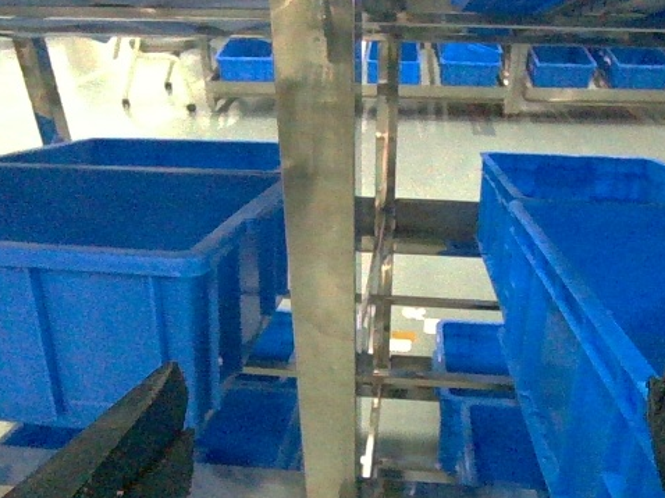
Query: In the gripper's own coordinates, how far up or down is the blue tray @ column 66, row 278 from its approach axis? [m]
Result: Down by 0.167 metres
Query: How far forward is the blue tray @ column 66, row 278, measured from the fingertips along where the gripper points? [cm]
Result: 29.1 centimetres
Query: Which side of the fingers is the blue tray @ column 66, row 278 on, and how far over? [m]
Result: Left by 0.244 metres
